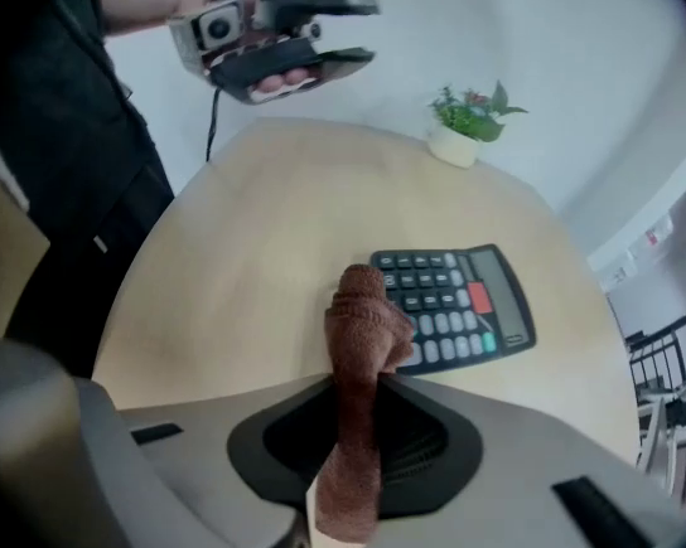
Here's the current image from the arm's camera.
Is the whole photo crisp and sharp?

No, the photo looks soft and hazy, with blurry areas.

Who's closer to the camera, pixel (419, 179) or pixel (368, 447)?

Of pixel (419, 179) and pixel (368, 447), the one in front from the camera's view is pixel (368, 447).

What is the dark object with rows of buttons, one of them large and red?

It is a calculator.

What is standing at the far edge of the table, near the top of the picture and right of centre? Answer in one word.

Plant

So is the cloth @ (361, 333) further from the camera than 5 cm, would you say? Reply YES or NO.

YES.

